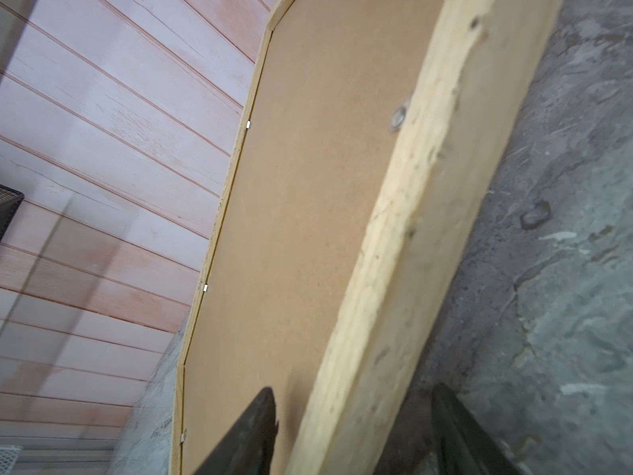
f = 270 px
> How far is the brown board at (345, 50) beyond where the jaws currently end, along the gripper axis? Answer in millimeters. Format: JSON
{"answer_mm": 100}
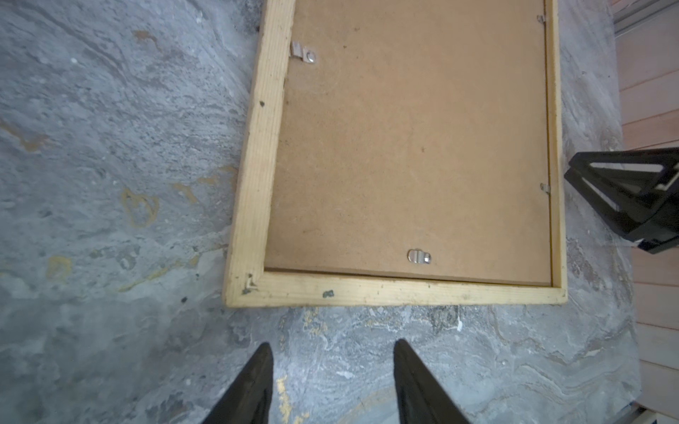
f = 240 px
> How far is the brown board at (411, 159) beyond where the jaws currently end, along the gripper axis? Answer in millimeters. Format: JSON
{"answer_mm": 108}
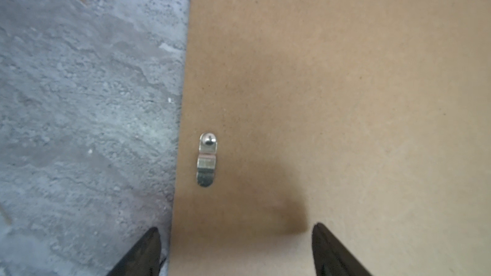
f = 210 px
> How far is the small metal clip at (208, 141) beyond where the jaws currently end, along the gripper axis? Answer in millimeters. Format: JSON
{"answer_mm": 19}
